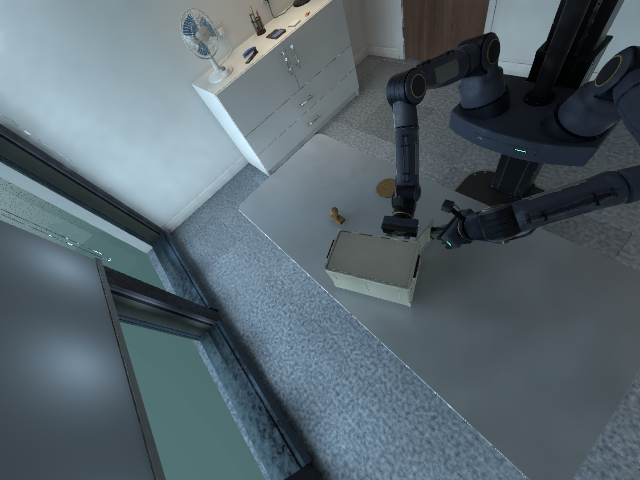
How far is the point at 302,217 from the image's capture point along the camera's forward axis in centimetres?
114.4

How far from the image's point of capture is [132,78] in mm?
1823

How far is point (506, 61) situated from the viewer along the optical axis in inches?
84.54

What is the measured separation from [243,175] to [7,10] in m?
1.655

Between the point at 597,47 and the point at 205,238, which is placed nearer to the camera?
the point at 597,47

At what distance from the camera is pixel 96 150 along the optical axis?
6.218 ft

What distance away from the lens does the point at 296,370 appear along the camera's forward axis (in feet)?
5.116

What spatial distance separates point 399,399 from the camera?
1.330 m

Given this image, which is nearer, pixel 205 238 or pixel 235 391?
pixel 235 391

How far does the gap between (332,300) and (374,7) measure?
292.6 cm

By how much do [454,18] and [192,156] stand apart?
100.64 inches

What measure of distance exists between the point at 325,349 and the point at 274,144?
5.781 ft

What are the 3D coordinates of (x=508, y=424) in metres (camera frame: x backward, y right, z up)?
(-0.620, 0.451, -0.441)

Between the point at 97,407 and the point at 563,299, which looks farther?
the point at 563,299

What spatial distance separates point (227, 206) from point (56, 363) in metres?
1.976

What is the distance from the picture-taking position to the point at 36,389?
1.881ft

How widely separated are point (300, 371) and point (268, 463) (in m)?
0.439

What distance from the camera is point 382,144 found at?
7.431 ft

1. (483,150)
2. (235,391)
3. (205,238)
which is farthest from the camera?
(205,238)

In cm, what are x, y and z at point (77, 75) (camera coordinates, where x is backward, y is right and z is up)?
(-164.6, -154.0, 104.5)

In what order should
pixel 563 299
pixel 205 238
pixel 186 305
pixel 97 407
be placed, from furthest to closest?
pixel 205 238 > pixel 186 305 > pixel 563 299 > pixel 97 407

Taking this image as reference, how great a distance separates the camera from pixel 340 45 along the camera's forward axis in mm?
2260

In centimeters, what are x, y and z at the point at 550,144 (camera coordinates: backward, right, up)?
(-81.5, 72.4, 30.0)
